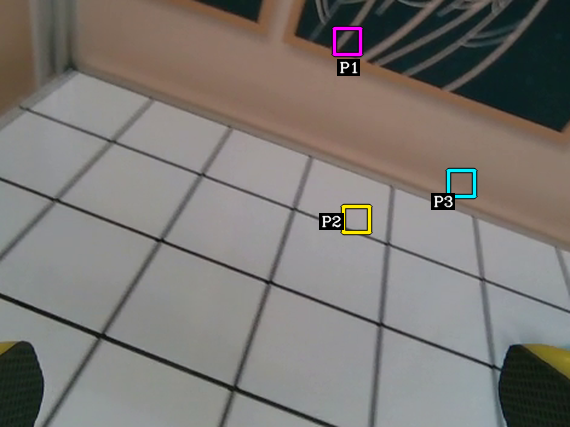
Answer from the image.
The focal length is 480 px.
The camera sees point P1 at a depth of 50.5 centimeters.
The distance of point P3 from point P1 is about 21.9 centimeters.
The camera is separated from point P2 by 50.0 centimeters.
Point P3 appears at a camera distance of 57.8 centimeters.
